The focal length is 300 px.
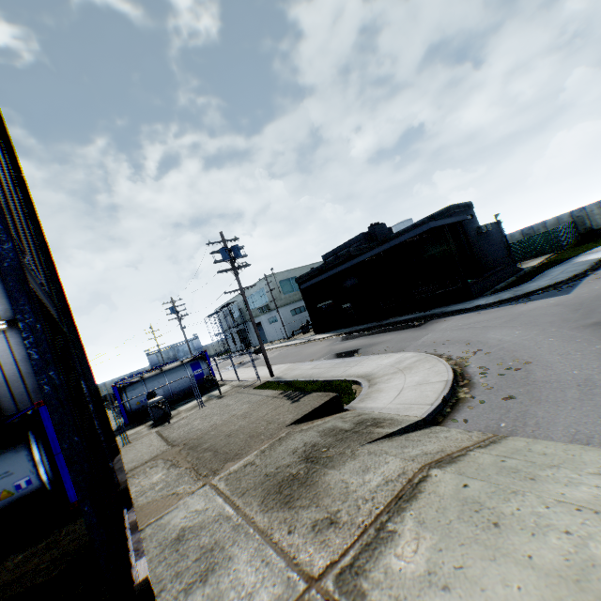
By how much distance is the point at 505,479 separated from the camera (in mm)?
3893

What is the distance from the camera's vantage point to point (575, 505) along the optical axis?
3.14 metres

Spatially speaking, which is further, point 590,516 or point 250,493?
point 250,493

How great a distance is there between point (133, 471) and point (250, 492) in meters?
5.77

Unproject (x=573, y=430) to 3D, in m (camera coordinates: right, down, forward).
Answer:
(4.76, 2.27, 5.24)

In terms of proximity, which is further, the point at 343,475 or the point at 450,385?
the point at 450,385

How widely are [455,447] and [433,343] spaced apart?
9.45m

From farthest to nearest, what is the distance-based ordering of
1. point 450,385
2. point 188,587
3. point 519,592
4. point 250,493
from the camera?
point 450,385 → point 250,493 → point 188,587 → point 519,592

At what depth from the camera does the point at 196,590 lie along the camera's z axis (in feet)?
12.7

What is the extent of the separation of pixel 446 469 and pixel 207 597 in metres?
3.57

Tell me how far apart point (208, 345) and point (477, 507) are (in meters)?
74.0

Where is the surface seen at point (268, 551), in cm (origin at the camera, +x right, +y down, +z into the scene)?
(-44, 340, 406)

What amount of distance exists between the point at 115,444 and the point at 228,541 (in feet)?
33.5

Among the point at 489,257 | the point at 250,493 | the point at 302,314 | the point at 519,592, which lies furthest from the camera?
the point at 302,314

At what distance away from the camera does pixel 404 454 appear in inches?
205

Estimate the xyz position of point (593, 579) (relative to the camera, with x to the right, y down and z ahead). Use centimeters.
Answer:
(241, 230, 247)

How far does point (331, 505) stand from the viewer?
14.8 ft

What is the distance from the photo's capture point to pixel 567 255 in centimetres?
2530

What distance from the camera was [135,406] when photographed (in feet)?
70.6

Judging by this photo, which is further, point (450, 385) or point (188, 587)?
point (450, 385)

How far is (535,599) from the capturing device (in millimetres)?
2480

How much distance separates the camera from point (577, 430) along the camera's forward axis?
520 cm

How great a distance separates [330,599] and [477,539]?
65.5 inches
